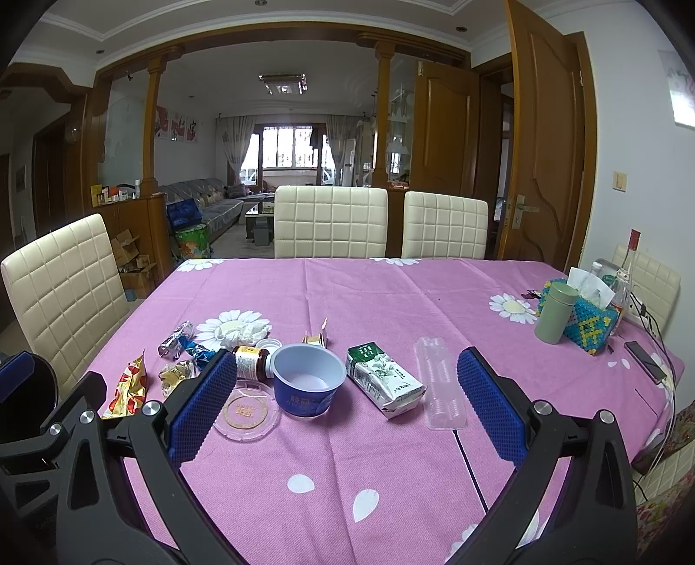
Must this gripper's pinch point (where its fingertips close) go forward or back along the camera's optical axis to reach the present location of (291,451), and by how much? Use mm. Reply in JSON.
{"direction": "forward", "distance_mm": 105}

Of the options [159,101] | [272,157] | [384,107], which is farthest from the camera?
[272,157]

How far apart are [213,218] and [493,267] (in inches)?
129.91

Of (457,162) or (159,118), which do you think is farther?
(159,118)

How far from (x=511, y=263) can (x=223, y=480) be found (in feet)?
3.321

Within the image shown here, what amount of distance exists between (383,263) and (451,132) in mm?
1726

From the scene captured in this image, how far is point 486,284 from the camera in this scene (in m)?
0.671

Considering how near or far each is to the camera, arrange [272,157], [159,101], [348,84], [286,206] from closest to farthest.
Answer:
[286,206] → [159,101] → [348,84] → [272,157]

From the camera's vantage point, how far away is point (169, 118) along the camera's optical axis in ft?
9.433

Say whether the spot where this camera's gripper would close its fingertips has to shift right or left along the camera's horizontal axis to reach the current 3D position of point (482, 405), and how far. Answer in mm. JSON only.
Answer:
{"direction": "right", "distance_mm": 50}

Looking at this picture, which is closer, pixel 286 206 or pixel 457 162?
pixel 286 206

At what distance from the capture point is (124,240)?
1757 millimetres

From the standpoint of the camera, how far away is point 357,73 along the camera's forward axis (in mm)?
3027

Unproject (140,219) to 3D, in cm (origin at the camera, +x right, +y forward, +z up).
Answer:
(-183.0, 182.4, 53.4)

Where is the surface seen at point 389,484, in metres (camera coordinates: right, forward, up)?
(0.041, 0.203, -0.199)

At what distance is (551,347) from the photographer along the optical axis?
404 millimetres

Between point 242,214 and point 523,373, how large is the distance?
4.787m

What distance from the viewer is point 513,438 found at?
61 millimetres

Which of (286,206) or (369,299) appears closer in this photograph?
(369,299)

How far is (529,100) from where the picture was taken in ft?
2.395

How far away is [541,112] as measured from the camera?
2.475ft

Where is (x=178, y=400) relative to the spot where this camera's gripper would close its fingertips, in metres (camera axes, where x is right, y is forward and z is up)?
(-0.056, -0.060, -0.003)

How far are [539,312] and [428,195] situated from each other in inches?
23.91

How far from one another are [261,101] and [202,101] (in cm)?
118.3

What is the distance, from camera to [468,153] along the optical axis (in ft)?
6.199

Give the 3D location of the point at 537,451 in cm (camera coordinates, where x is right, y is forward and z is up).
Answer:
(5.1, 4.6, -4.6)

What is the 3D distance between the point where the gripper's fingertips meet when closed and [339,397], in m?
0.216
